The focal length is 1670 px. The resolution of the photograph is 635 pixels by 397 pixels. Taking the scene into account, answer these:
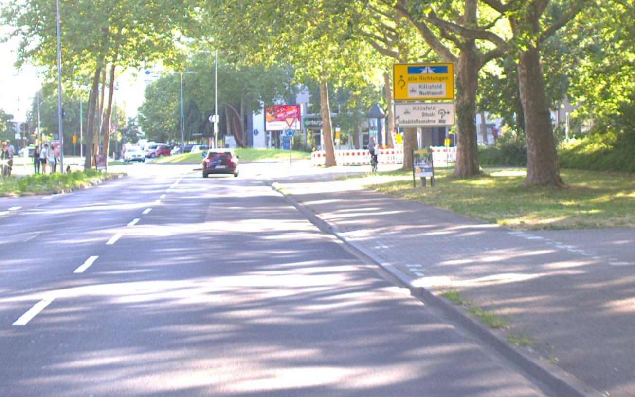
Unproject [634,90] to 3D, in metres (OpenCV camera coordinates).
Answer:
(13.84, -4.67, 73.11)

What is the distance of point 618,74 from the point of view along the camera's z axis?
7022 centimetres

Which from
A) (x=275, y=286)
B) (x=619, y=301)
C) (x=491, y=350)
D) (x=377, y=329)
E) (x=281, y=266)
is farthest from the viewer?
(x=281, y=266)

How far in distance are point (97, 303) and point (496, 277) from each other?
5.50m

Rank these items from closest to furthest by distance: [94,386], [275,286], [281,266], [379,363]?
[94,386] < [379,363] < [275,286] < [281,266]

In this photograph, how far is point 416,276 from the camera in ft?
70.6

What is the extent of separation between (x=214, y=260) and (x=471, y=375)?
12.4 m

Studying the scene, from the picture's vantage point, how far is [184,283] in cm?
2033

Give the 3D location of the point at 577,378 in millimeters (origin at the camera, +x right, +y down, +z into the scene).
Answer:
(1806, 1239, 11658)

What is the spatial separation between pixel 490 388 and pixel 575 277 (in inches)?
361

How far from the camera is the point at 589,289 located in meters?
18.6

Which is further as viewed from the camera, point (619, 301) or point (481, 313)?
point (619, 301)

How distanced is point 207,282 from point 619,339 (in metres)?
7.44

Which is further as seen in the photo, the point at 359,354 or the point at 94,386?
the point at 359,354

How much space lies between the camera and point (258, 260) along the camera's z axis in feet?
80.5

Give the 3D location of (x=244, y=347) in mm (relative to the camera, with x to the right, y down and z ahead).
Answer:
(-606, 1237, 13925)

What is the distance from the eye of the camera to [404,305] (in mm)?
17820

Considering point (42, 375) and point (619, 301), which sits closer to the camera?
point (42, 375)

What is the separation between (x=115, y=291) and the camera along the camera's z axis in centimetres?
1926

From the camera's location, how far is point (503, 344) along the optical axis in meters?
13.8

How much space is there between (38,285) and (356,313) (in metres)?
5.08

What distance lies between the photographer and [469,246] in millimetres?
26966

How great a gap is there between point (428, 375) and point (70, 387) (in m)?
2.64
